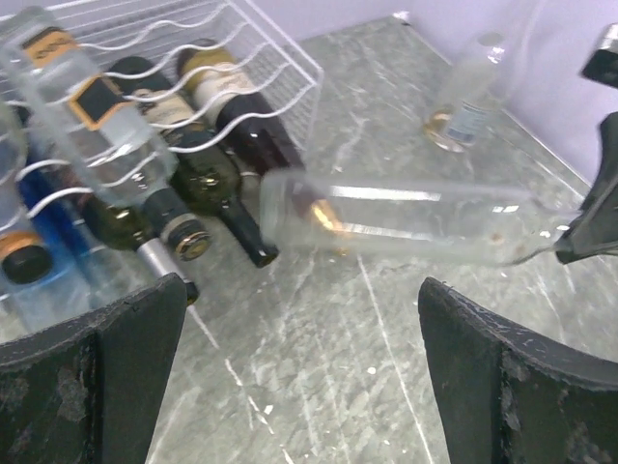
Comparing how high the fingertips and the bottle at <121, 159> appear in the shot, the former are lower.
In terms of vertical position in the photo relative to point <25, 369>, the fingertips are further up.
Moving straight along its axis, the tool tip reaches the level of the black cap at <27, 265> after 3 inches.
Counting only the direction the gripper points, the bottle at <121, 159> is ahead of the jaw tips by 6 inches.
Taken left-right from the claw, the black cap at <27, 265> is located 7 inches left.
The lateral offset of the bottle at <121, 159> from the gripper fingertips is 6 inches left.
